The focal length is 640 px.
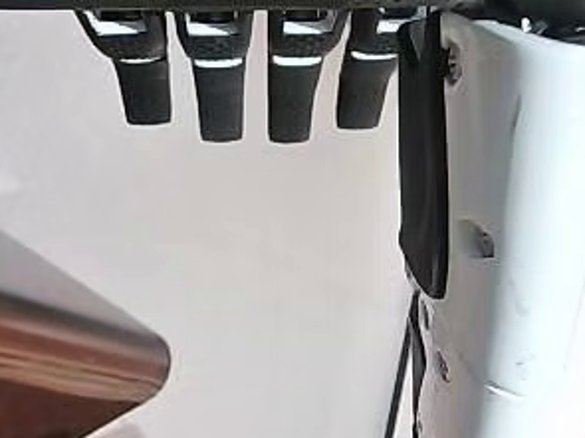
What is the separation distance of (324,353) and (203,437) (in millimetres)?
400

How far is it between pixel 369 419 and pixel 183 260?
88.6cm

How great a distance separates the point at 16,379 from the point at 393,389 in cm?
150.3

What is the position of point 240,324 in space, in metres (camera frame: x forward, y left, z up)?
(1.120, 0.092, -0.180)

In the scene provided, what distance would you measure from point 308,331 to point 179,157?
0.546 meters

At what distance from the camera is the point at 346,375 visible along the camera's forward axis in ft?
4.945

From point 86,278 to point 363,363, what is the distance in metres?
0.924

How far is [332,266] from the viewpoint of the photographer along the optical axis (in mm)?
1382

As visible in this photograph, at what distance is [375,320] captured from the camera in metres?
1.618

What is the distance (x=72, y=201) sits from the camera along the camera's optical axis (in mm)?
786

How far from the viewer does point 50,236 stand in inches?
30.10

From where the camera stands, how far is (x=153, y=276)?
920mm

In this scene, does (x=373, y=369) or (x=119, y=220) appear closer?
(x=119, y=220)

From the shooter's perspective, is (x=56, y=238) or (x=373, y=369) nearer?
(x=56, y=238)

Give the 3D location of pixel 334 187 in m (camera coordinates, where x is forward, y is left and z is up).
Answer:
(1.346, -0.083, 0.067)

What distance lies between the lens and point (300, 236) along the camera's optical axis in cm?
125.8

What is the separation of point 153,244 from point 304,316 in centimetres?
47.7

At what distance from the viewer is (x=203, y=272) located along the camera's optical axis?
101.4 centimetres

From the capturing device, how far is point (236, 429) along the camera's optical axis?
1158 mm

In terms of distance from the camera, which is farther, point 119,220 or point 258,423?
point 258,423

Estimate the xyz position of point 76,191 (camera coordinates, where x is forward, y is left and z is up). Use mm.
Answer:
(787, 270, 35)
